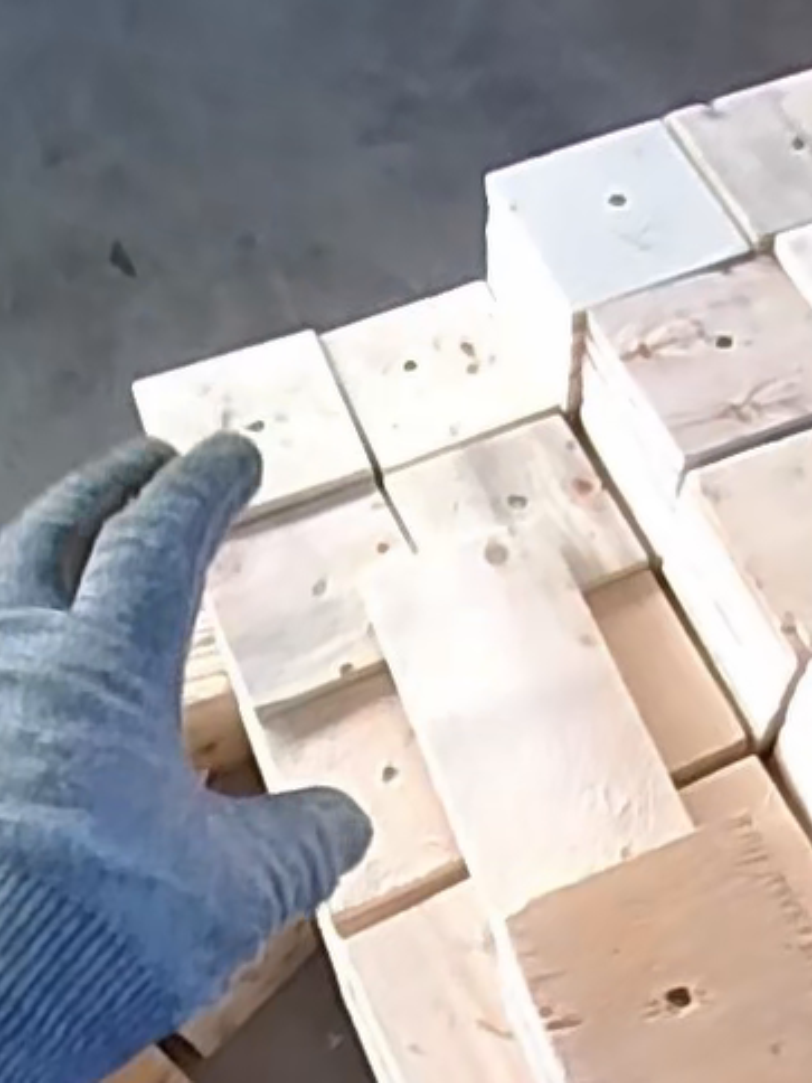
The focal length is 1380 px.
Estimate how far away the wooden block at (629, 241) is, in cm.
65.3
